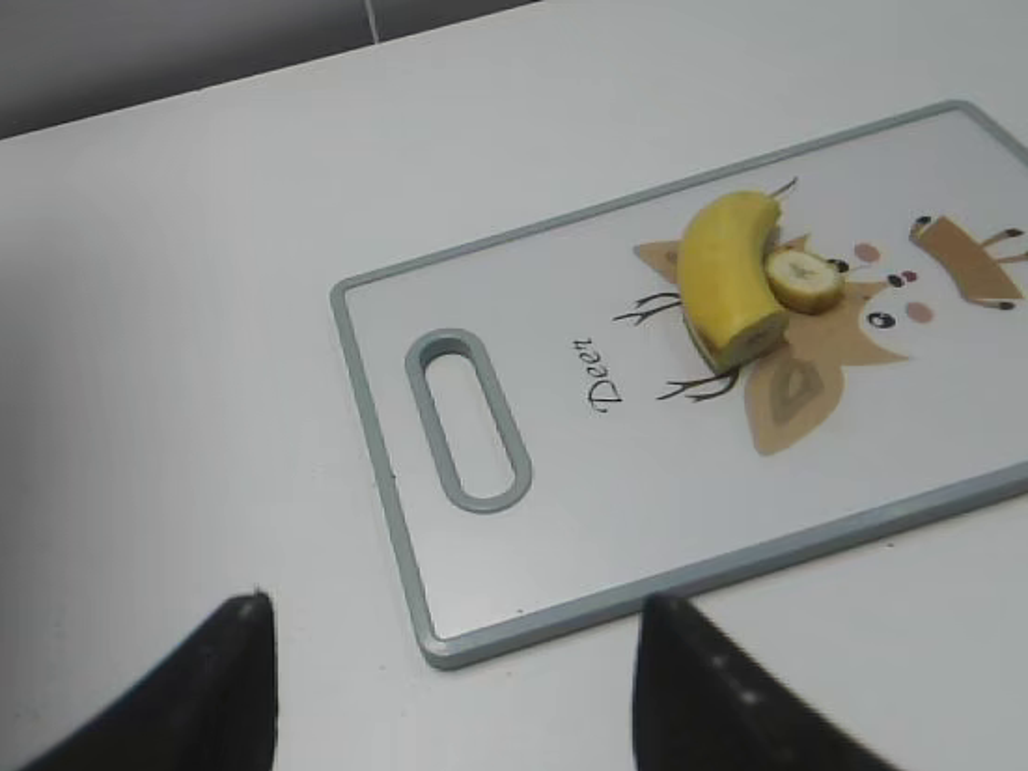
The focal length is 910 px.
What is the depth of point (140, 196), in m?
0.56
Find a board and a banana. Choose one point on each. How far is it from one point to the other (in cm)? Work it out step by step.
Board: at (657, 475), depth ≈ 37.4 cm
Banana: at (736, 318), depth ≈ 38.3 cm
Gap in the image plane ≈ 7.3 cm
Depth gap = 38.3 - 37.4 = 0.9 cm
Distance = sqrt(gap in the image plane^2 + depth gap^2) = sqrt(7.3^2 + 0.9^2) = 7.4 cm
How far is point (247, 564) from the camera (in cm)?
38.2
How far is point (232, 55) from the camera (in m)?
0.65
